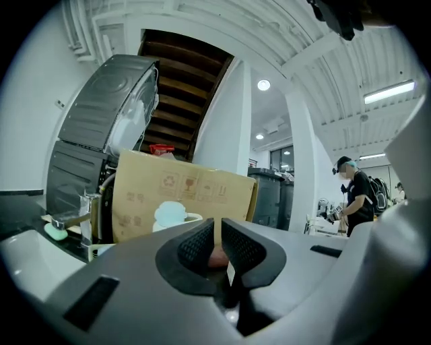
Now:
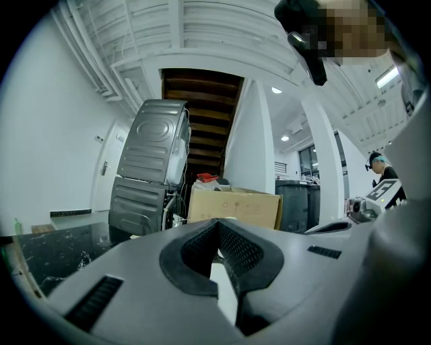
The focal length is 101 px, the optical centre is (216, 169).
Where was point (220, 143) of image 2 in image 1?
[192, 123]
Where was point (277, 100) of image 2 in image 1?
[259, 97]
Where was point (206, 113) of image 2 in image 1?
[181, 86]
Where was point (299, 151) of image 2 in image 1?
[270, 151]
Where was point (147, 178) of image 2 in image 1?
[86, 142]
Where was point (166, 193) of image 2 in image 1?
[104, 165]
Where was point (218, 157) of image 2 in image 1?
[188, 139]
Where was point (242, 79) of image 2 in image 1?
[230, 57]
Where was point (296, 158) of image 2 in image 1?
[267, 157]
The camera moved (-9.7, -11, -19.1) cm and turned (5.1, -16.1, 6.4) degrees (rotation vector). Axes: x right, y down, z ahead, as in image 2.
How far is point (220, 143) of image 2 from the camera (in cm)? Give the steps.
Match in image 1: (192, 123)
Lens distortion: small
With the camera's turn undone = (192, 123) rotated by (-5.1, 16.1, -6.4) degrees = (217, 136)
Disparity in y = 136 − 143 = -7 px, too small to triangulate
Estimated depth ≈ 209.6 cm
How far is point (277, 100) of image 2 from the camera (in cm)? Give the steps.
Match in image 1: (259, 97)
Lens distortion: too large to triangulate
Estimated depth ≈ 360.3 cm
